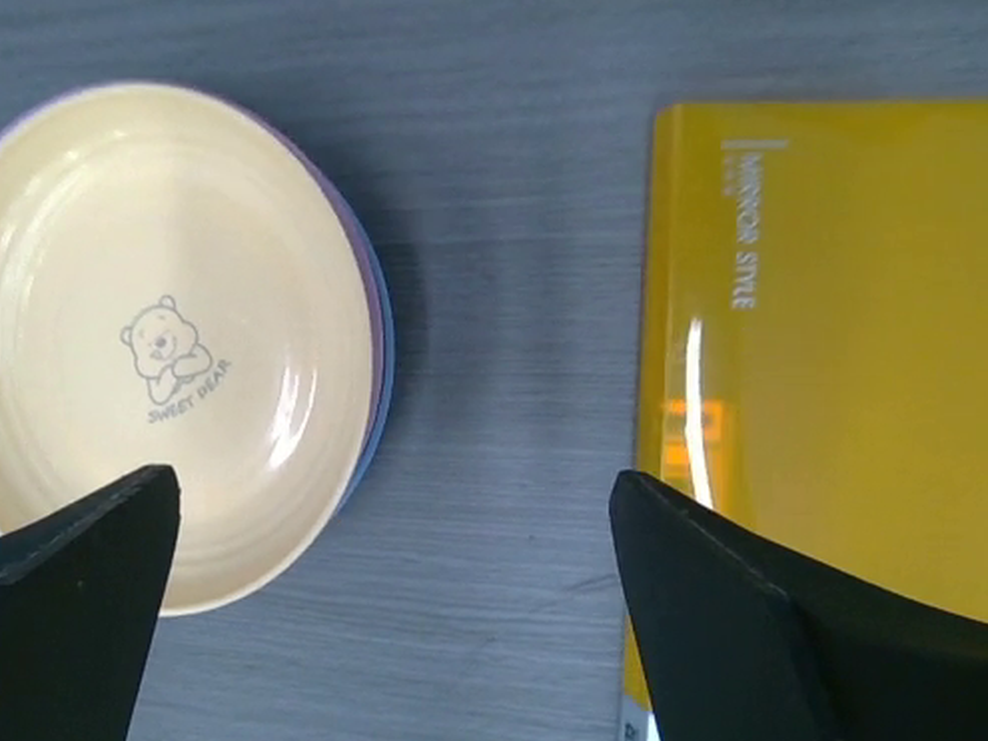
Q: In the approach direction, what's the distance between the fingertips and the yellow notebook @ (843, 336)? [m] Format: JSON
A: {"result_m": 0.10}
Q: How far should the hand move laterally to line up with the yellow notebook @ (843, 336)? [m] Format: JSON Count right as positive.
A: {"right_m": 0.15}
